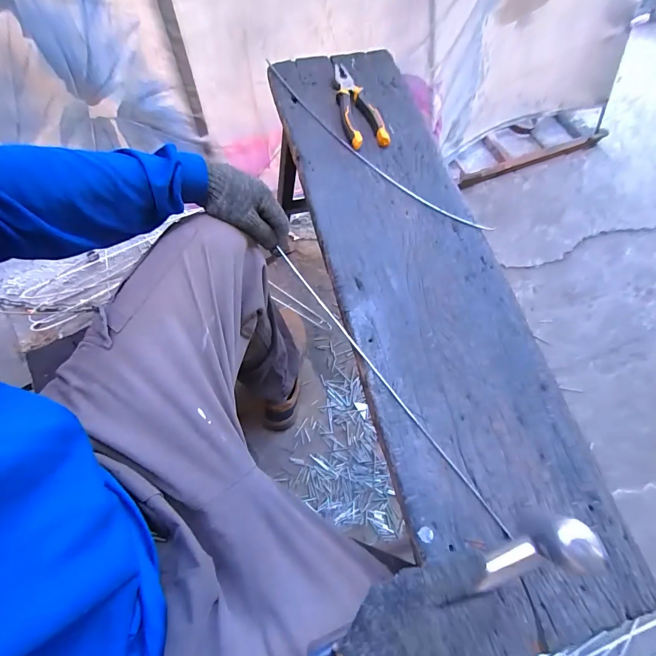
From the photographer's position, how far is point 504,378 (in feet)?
1.571

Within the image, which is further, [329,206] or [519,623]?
[329,206]

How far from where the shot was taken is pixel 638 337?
974 millimetres

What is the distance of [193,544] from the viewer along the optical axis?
35.2 cm

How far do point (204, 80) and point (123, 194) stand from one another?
1.884 feet

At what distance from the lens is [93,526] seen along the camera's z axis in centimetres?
28.5

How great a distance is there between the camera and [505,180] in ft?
3.751

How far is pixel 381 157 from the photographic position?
62.0cm

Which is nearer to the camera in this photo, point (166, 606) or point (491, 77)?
point (166, 606)

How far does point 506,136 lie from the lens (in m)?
1.197

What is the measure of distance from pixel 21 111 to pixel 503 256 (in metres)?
1.178

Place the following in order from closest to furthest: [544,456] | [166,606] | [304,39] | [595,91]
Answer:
[166,606] → [544,456] → [304,39] → [595,91]

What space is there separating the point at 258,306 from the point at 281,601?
346mm

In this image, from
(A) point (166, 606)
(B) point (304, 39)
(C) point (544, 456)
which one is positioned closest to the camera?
(A) point (166, 606)

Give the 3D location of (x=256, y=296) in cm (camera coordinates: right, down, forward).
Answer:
(-10.1, -4.3, 49.1)

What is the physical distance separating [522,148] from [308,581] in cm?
140.1

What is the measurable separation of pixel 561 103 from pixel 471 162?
328 mm

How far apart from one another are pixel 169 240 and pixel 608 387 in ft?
3.447

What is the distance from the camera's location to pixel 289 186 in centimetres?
82.3

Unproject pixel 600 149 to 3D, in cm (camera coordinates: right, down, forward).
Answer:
(89.0, -58.5, 121.5)

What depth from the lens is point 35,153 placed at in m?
0.324

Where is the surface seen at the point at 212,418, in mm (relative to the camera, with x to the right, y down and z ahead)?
(-139, 107, 418)

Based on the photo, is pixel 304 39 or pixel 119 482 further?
pixel 304 39
